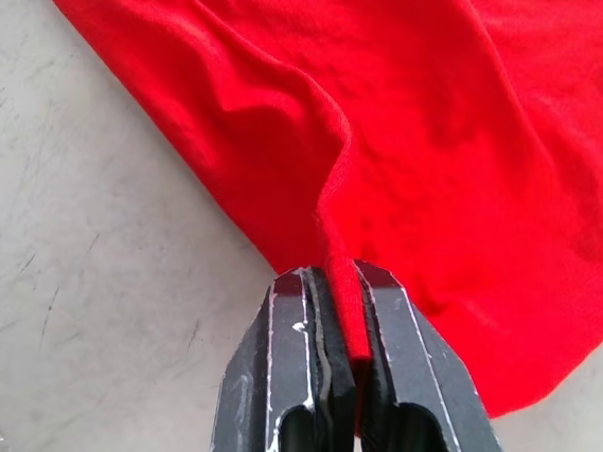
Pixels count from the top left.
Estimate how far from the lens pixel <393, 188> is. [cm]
Close to 13 cm.
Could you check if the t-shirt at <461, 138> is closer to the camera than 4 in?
No
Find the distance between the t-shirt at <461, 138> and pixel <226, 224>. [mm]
Looks like 86 mm.
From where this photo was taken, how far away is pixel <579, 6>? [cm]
That's 17 cm.
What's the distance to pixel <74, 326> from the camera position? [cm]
Roughly 13 cm.
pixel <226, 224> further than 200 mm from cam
No
